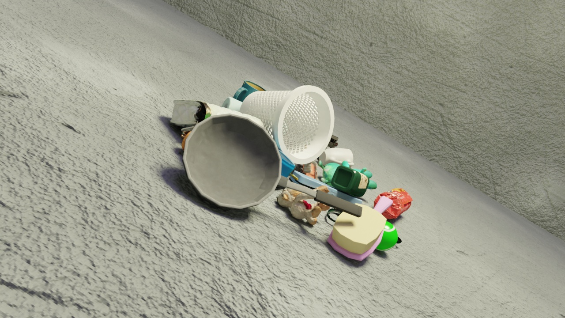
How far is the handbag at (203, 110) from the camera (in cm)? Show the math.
Endpoints: (170, 121), (261, 121)
True span ≈ 21.2 cm
Apparent span = 261 - 170 = 91 px
Focal length ≈ 410 px
Distance = focal length · true span / apparent span = 410 · 21.2 / 91 = 95.5 cm
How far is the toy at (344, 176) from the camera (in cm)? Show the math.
Endpoints: (318, 165), (377, 186)
True span ≈ 17.3 cm
Apparent span = √((377 - 318)² + (186 - 165)²) = 63 px
Distance = focal length · true span / apparent span = 410 · 17.3 / 63 = 112.6 cm
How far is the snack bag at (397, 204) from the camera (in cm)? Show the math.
Endpoints: (382, 214), (405, 190)
True span ≈ 9.6 cm
Apparent span = √((405 - 382)² + (214 - 190)²) = 33 px
Distance = focal length · true span / apparent span = 410 · 9.6 / 33 = 119.3 cm
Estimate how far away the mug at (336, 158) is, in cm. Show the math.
Endpoints: (319, 156), (353, 158)
True span ≈ 10.6 cm
Apparent span = √((353 - 319)² + (158 - 156)²) = 34 px
Distance = focal length · true span / apparent span = 410 · 10.6 / 34 = 127.8 cm
